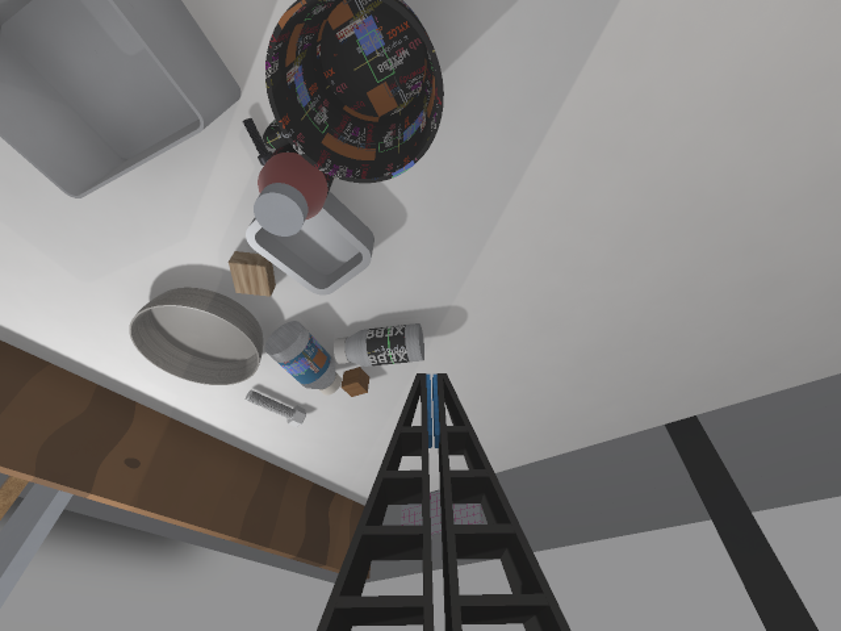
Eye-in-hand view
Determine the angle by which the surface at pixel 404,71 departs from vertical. 90 degrees.
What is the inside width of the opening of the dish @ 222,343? 13.1 cm.
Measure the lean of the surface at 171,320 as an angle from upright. 90 degrees.
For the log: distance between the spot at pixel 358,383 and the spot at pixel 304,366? 8.1 cm.
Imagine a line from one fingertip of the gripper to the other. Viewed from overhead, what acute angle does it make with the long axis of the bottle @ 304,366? 66 degrees.
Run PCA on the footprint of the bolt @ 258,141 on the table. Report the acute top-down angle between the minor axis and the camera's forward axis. 77 degrees.
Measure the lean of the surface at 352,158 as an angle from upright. 4 degrees.
